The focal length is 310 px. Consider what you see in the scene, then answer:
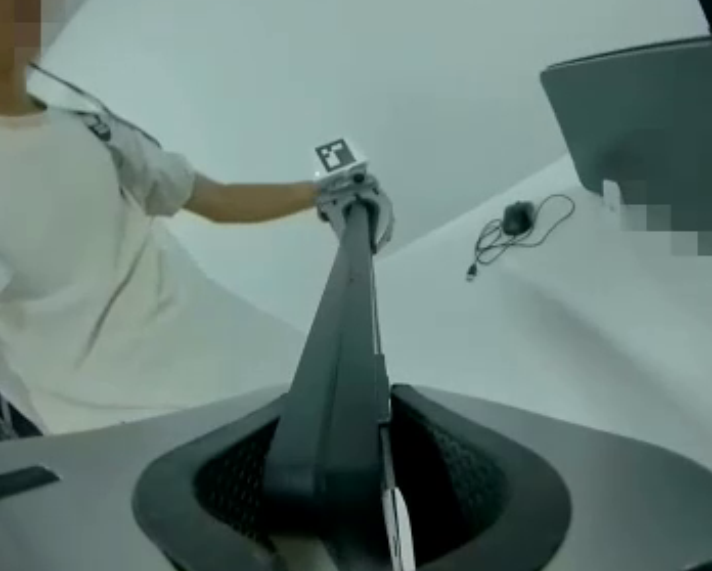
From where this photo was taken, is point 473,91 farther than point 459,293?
Yes

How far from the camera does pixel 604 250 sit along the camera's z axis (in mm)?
384

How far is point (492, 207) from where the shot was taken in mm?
685

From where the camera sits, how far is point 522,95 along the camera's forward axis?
0.88 meters

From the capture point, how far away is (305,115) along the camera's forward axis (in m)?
0.91

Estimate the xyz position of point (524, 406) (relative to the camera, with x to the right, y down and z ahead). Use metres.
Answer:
(0.182, 0.138, 0.313)

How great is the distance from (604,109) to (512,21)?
807 millimetres

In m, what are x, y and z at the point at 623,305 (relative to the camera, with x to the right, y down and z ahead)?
(0.322, 0.037, 0.310)

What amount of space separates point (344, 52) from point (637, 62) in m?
0.86

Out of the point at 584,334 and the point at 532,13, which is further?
the point at 532,13

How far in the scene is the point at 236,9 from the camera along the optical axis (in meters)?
0.72

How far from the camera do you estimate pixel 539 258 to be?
465 millimetres

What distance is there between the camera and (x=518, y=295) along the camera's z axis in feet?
1.44

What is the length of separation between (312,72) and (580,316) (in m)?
0.97

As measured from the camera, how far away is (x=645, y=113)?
0.25 meters

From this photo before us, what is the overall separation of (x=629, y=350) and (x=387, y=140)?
910mm

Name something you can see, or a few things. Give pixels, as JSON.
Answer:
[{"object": "keyboard", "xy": [342, 340]}]

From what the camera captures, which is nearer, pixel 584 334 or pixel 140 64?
pixel 584 334
